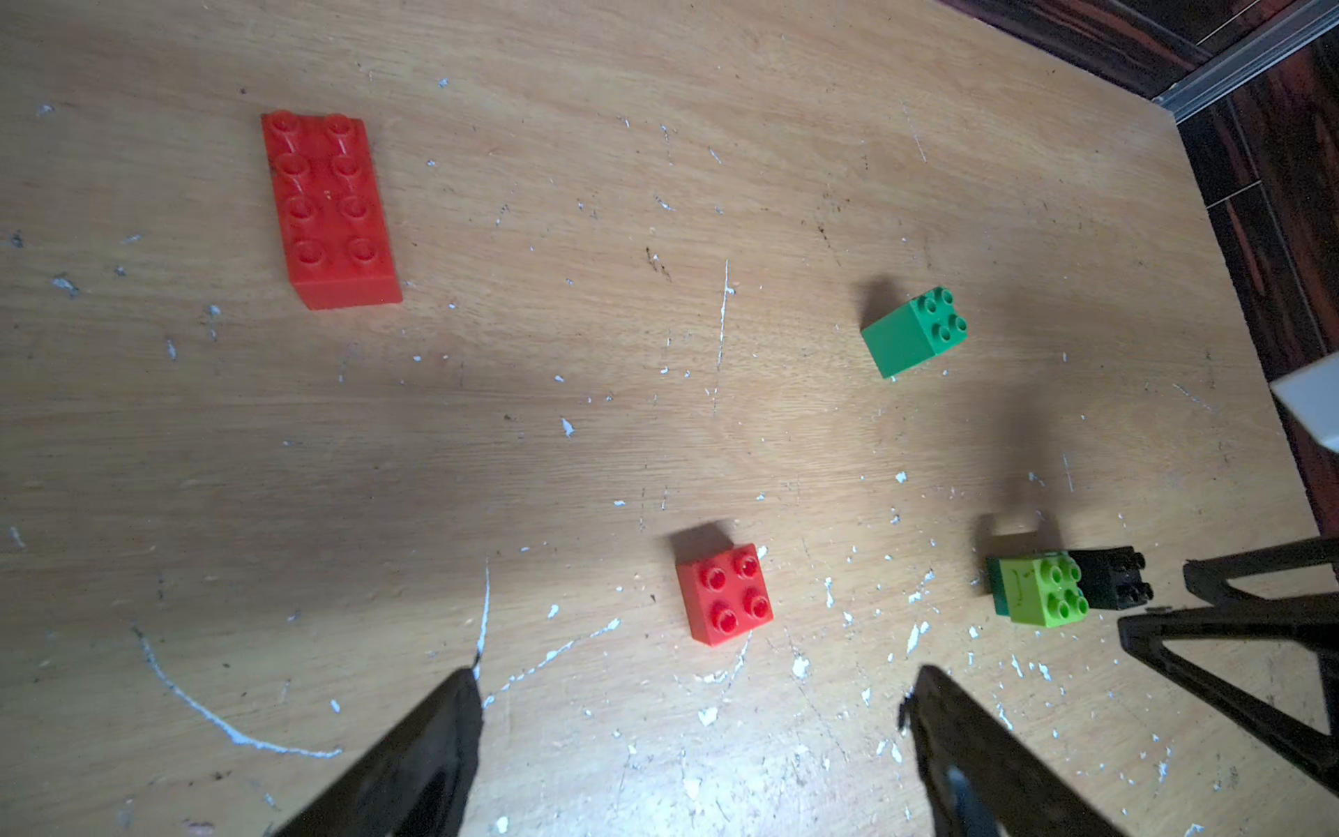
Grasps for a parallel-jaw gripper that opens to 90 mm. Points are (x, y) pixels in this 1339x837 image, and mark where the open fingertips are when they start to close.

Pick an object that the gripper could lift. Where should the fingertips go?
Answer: [[250, 222], [417, 218]]

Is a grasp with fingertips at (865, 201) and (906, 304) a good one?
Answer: No

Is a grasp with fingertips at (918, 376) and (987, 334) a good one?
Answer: No

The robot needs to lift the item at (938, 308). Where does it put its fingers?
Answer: [[879, 294], [928, 380]]

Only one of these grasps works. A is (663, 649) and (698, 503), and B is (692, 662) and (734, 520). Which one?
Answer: B

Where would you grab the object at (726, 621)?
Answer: [[663, 612], [767, 571]]

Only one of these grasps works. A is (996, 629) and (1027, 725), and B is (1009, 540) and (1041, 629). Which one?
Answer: B

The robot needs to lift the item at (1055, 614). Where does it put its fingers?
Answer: [[1039, 533], [1064, 629]]

